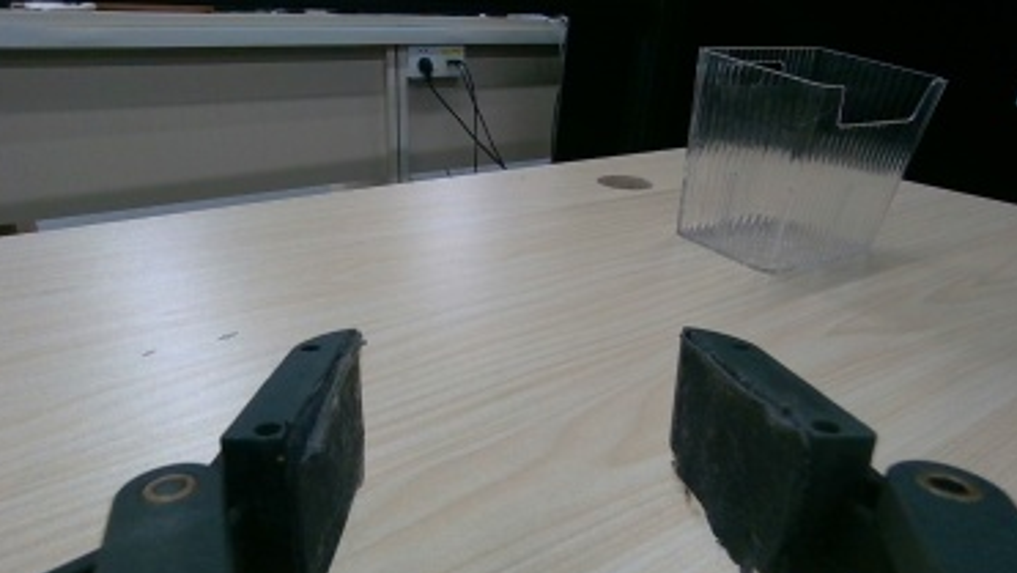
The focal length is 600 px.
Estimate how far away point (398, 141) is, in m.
1.65
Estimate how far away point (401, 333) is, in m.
0.28
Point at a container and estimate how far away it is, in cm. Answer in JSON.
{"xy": [810, 116], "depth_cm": 30.4}
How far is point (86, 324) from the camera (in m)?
0.27
